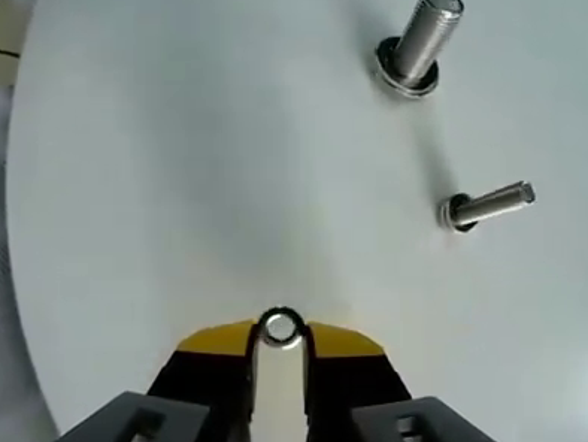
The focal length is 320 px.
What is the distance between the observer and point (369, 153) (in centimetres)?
15.4

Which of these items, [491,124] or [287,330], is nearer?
[287,330]

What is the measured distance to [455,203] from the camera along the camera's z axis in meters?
0.141

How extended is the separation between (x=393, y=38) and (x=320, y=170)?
0.084m

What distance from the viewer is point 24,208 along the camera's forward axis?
14.6cm

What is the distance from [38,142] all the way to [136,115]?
0.259ft

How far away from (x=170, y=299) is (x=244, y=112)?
0.334ft

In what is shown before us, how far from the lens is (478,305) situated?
0.145 meters

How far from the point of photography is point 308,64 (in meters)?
0.160

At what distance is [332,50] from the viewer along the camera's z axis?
16.2cm

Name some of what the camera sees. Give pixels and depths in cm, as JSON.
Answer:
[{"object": "metal washer", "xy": [279, 332], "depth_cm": 13.1}, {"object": "small bolt", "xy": [488, 205], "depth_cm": 11.3}, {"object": "large bolt", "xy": [420, 45], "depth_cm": 11.7}]

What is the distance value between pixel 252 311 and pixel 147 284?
5.4 cm

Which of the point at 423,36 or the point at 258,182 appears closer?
the point at 423,36

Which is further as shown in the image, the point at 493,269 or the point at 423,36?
the point at 493,269

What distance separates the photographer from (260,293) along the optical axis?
0.145 m

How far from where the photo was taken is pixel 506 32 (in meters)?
0.170

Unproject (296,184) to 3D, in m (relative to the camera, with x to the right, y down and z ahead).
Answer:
(0.001, -0.018, 0.151)

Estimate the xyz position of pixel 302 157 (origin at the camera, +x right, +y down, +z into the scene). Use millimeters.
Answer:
(4, -31, 153)
